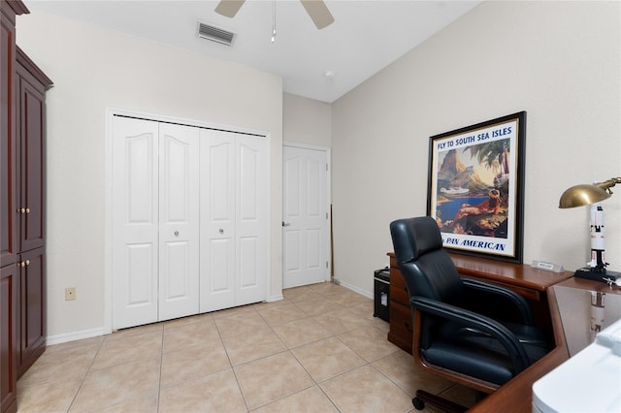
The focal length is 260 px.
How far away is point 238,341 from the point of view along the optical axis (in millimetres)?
2314

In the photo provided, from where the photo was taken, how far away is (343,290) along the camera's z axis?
145 inches

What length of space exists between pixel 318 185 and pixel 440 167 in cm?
196

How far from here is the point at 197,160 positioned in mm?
2869

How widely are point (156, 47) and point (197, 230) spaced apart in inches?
77.3

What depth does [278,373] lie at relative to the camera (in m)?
1.87

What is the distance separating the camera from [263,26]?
2441 millimetres

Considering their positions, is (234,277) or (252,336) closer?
(252,336)

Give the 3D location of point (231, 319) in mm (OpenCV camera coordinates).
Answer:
(-857, 1225, 2775)

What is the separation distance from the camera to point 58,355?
211 centimetres

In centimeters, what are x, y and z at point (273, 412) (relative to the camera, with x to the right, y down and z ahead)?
(-22, 123, 152)

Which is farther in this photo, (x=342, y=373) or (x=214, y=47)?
(x=214, y=47)

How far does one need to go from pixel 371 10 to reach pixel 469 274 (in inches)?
90.1

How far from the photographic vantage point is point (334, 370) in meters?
1.90

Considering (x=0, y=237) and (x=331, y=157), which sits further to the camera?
(x=331, y=157)

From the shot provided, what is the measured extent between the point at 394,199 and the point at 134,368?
2.86 metres

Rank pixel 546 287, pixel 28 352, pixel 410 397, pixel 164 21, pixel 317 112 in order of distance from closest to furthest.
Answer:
pixel 546 287 < pixel 410 397 < pixel 28 352 < pixel 164 21 < pixel 317 112

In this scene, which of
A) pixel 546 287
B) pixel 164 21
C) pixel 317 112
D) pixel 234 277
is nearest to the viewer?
pixel 546 287

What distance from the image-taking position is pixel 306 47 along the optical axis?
8.97ft

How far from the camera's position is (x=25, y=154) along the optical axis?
1.97m

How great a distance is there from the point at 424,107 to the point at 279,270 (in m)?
2.52

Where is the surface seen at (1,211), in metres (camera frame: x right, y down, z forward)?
(-1.77, 0.03, 1.47)

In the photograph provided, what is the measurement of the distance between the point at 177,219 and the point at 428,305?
2.56m
